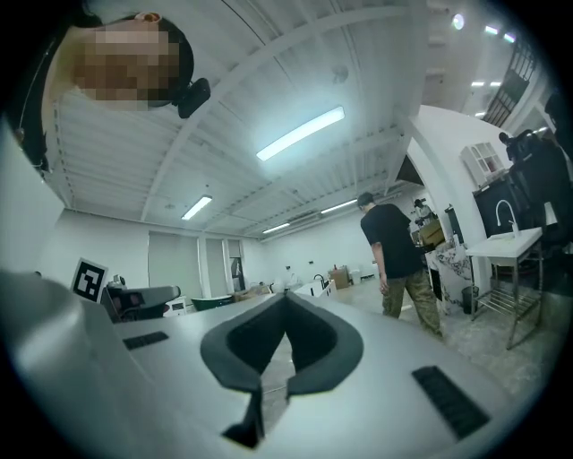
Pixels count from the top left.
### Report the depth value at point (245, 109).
1.19 m

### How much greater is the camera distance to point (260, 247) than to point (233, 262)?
1.13 m

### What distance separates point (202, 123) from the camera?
1.18 m

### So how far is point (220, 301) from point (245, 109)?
3.68 m

